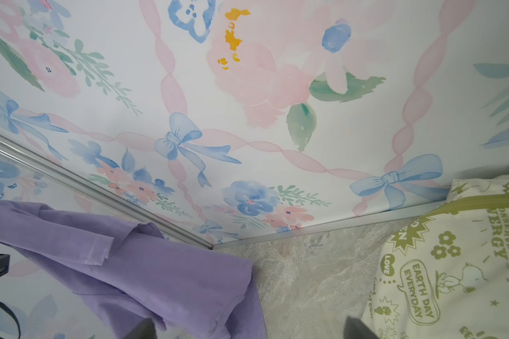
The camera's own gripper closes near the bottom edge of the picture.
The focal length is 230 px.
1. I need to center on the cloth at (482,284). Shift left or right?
From what I can see, right.
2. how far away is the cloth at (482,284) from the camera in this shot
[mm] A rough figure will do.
About 262 millimetres from the camera.
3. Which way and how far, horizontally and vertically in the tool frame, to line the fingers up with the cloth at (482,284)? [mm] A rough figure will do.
The gripper should go 271 millimetres right and 110 millimetres down.
